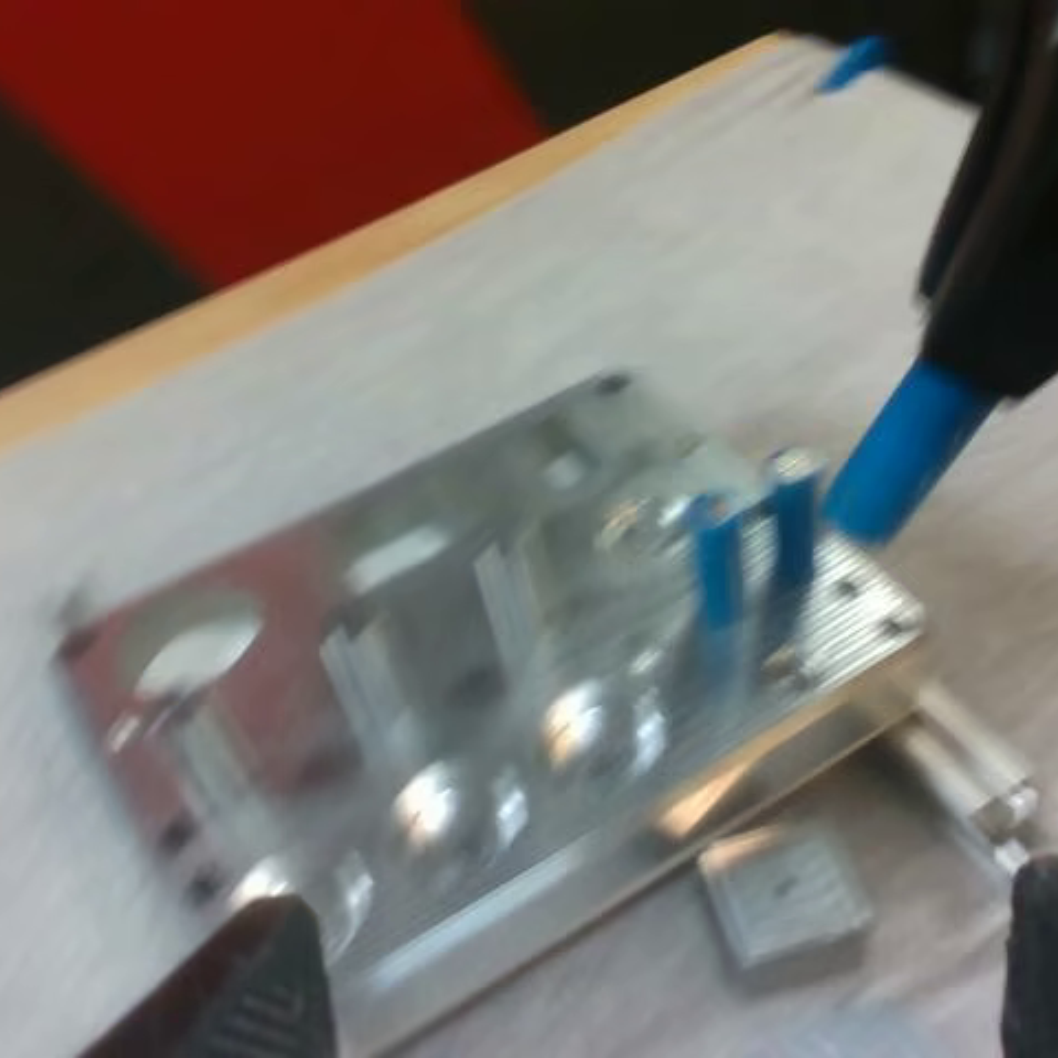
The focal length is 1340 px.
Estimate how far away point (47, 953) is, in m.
0.447
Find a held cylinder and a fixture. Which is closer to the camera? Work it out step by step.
Held cylinder: pixel (900, 452), depth: about 25.2 cm
Fixture: pixel (470, 662), depth: about 44.1 cm
Compare the depths: 25.2 < 44.1
Closer: held cylinder
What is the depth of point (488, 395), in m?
0.629
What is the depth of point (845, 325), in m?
0.639
